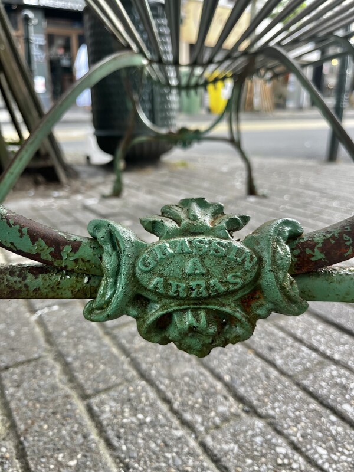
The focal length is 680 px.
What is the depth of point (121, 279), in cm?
39.8
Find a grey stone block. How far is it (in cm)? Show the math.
Pixel: (181, 381)
Endpoints: (117, 329), (228, 420)
Apparent size = sqrt((228 - 117)^2 + (420 - 329)^2) = 144 px
True size: about 10.9 cm
Depth = focal length * true size / apparent size = 680 * 10.9 / 144 = 51.5 cm
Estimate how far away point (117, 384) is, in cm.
51.5
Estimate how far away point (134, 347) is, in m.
0.56
